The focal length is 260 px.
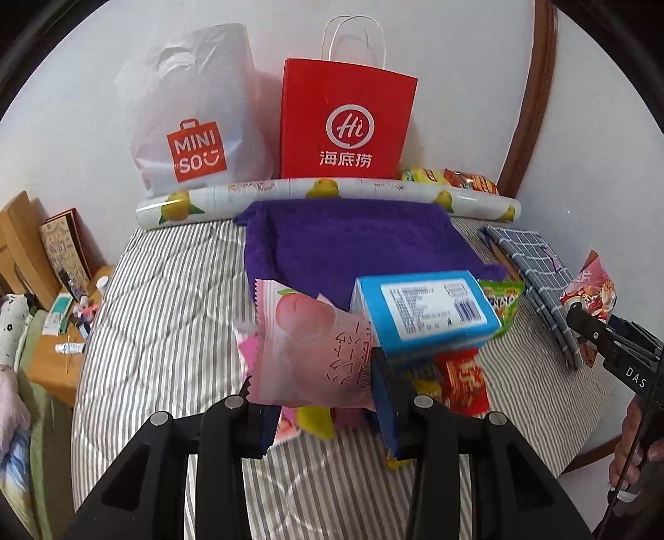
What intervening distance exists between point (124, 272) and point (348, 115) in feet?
1.427

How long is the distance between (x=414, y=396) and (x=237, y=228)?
382mm

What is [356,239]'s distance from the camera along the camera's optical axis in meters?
0.393

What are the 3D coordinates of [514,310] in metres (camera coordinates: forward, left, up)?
(0.272, -0.249, -0.028)

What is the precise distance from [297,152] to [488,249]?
1.361 feet

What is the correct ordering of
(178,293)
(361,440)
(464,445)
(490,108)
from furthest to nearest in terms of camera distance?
(490,108)
(178,293)
(361,440)
(464,445)

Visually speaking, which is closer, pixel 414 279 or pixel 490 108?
pixel 414 279

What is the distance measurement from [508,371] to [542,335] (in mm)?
134

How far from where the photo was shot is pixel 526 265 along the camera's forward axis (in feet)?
1.165

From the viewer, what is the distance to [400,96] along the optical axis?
33.3 centimetres

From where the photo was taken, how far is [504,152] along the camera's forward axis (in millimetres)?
566

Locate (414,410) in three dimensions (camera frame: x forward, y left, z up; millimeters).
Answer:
(72, -28, -39)

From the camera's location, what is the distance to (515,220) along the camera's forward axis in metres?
0.537

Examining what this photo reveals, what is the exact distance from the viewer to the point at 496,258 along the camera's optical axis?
42.2cm

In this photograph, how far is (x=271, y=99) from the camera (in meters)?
0.388

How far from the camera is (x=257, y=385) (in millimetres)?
83

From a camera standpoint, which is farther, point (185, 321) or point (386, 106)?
point (386, 106)

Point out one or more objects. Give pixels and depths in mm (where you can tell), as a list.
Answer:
- white plastic bag (195, 116): 272 mm
- cluttered bedside table (62, 332)
- lemon-print roll (324, 193): 398 mm
- purple towel (353, 245): 381 mm
- pale pink peach-print packet (309, 345): 98 mm
- red paper bag (347, 125): 364 mm
